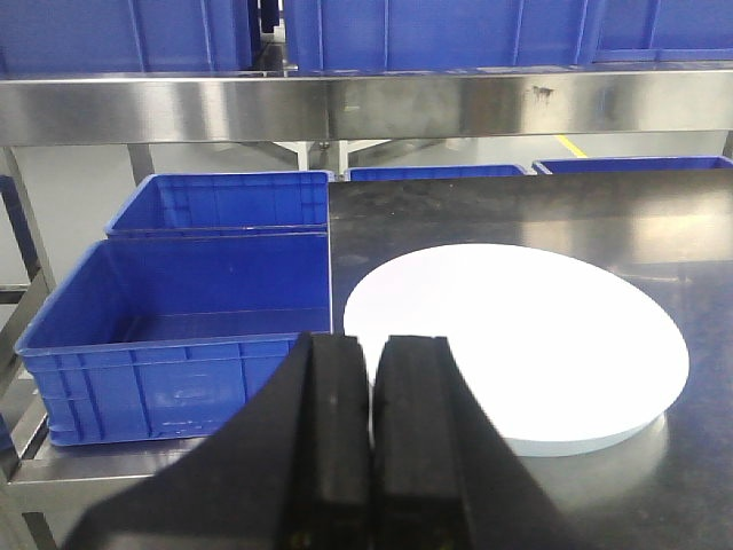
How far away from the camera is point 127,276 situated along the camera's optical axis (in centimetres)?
102.1

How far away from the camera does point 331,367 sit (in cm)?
10.4

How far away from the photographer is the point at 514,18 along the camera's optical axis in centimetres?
57.7

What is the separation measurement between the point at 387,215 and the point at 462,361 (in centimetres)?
19.6

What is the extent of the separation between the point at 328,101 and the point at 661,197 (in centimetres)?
32.0

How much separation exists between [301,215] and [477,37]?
739 millimetres

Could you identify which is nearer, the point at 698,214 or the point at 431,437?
the point at 431,437

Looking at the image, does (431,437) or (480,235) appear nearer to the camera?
(431,437)

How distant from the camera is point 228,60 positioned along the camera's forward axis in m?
0.595

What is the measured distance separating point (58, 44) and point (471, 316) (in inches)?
18.52

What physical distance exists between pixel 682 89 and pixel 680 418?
1.279 feet

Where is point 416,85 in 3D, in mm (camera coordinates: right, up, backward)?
(60, 154, -533)

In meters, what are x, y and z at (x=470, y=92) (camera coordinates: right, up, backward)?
(0.112, 0.150, -0.541)

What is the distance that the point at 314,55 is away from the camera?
600 millimetres

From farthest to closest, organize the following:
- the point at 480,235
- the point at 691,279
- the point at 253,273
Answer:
the point at 253,273 > the point at 480,235 > the point at 691,279

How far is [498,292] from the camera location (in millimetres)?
376

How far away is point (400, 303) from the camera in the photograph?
0.358m

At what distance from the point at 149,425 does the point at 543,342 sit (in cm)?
61.4

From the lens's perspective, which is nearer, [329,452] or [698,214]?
[329,452]

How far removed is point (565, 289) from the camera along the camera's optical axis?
36.4 cm

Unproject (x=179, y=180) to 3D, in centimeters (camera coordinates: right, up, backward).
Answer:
(-36.8, 14.7, -120.5)

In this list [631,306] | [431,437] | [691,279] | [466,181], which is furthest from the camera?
[466,181]

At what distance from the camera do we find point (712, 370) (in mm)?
312
